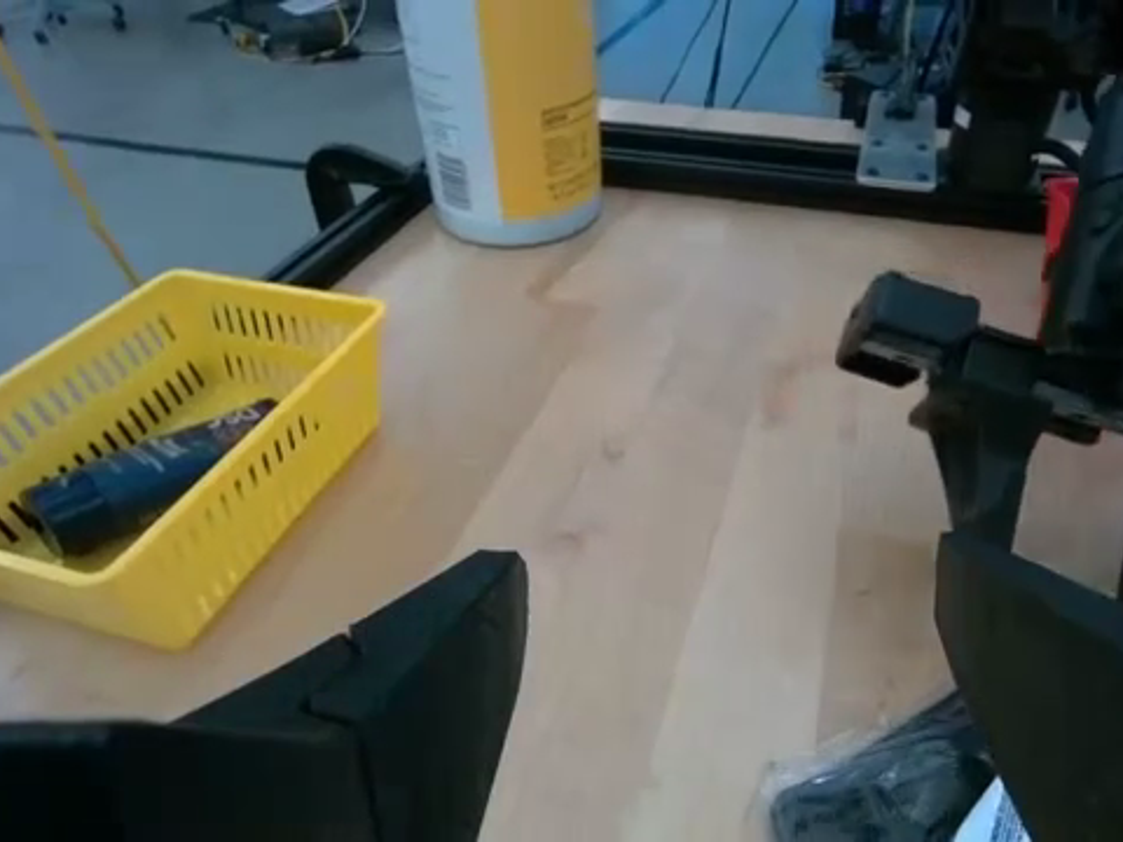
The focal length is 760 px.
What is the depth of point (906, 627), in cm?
25.9
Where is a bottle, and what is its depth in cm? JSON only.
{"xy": [499, 54], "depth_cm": 40.0}
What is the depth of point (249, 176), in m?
2.80
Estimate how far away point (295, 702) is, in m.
0.06
